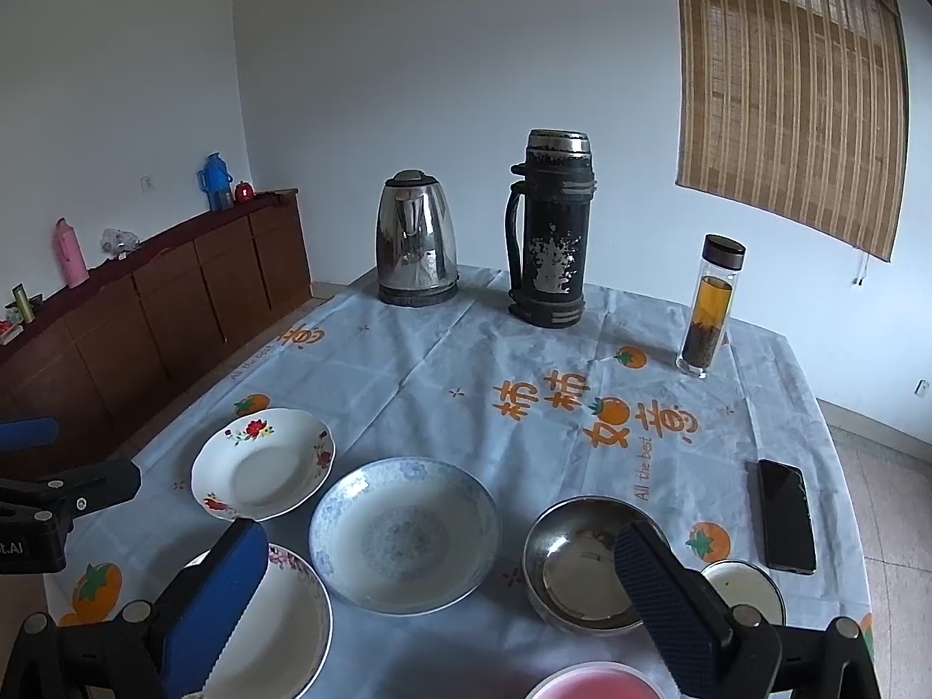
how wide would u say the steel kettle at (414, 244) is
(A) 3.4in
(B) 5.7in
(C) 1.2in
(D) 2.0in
B
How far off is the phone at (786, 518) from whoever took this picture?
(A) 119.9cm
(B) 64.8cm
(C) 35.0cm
C
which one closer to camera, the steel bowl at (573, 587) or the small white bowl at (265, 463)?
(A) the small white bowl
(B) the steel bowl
B
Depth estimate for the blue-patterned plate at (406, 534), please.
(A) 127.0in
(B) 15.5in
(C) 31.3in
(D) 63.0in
B
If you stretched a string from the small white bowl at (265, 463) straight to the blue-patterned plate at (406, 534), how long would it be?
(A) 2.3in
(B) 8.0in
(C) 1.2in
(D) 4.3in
B
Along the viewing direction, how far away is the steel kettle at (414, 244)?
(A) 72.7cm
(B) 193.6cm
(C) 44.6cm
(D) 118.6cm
A
